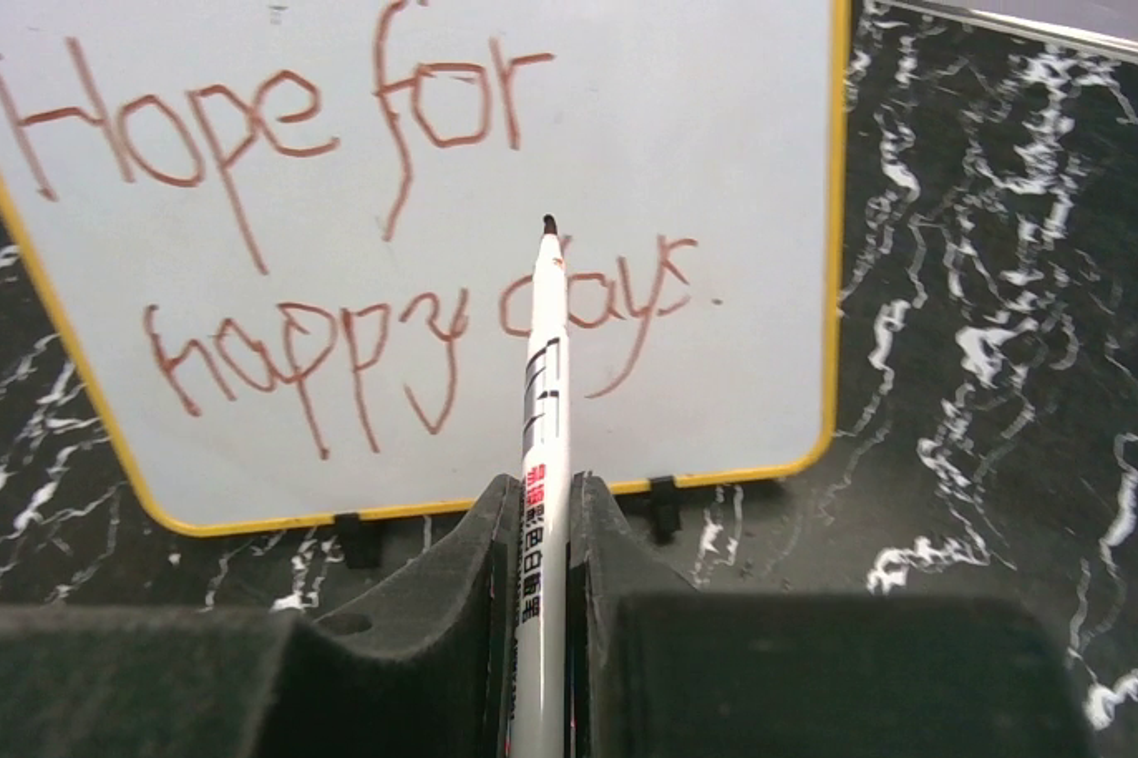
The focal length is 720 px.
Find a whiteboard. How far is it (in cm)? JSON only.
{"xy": [277, 170], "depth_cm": 29.0}
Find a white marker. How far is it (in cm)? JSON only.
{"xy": [538, 670], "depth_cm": 10.9}
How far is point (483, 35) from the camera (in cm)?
26.8
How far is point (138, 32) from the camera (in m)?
0.267
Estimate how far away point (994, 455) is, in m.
0.389
